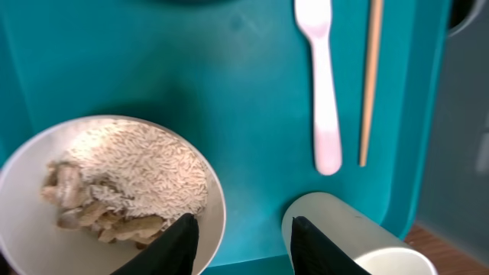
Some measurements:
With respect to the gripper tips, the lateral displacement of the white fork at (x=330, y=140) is 6.6 cm right.
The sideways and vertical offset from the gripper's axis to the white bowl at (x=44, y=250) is 12.5 cm left and 5.9 cm down.
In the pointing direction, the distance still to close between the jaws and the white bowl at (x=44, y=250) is 3.6 cm.
